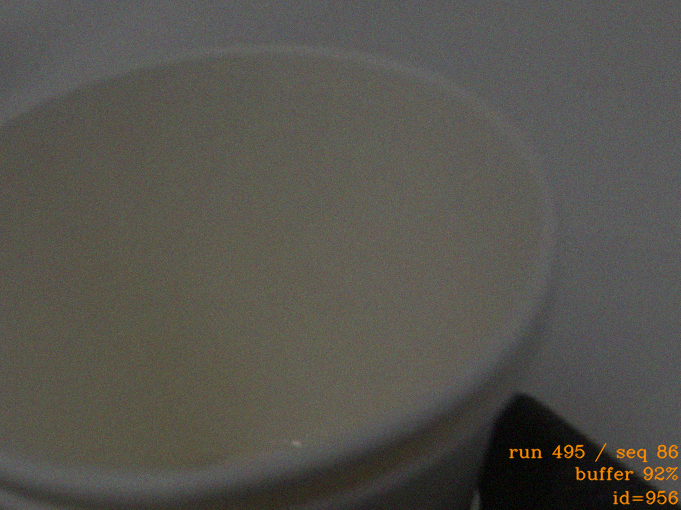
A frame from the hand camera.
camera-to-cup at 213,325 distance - 14.0 centimeters
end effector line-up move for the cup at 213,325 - left by 0.4 centimeters, up by 0.8 centimeters
